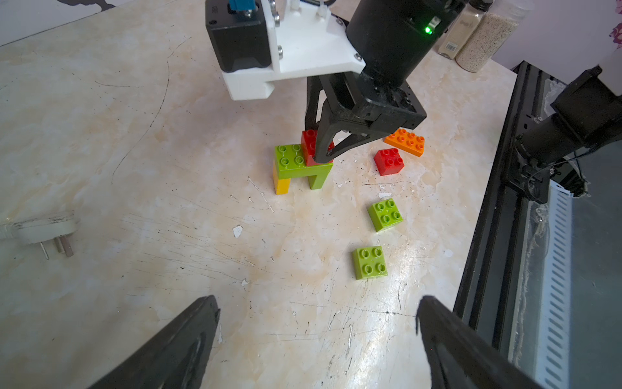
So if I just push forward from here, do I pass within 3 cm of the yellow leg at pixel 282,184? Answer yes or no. no
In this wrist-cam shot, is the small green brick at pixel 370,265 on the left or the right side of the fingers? right
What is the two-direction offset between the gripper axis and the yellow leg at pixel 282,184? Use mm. 38 mm left, 29 mm down
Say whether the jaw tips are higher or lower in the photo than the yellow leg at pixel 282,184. lower
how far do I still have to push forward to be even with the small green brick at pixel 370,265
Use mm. 121 mm
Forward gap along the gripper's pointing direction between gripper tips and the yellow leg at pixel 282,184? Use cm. 18 cm
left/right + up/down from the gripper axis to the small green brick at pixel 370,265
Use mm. 65 mm right, 99 mm down
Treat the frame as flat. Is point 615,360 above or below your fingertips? below
